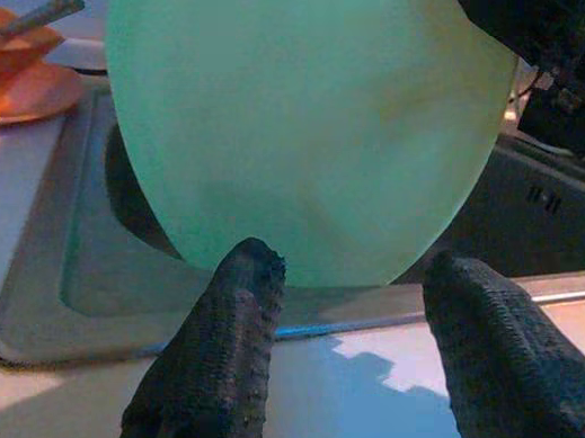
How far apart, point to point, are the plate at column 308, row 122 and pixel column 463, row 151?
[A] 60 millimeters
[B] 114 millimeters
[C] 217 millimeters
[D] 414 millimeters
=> A
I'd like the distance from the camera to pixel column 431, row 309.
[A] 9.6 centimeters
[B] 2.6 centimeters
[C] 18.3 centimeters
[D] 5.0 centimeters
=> A
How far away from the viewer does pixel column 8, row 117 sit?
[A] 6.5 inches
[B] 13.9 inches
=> B
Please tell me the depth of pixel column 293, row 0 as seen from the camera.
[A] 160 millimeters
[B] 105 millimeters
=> A
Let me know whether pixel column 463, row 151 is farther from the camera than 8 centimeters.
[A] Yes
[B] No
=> A
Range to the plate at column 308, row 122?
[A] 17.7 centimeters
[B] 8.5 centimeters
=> A
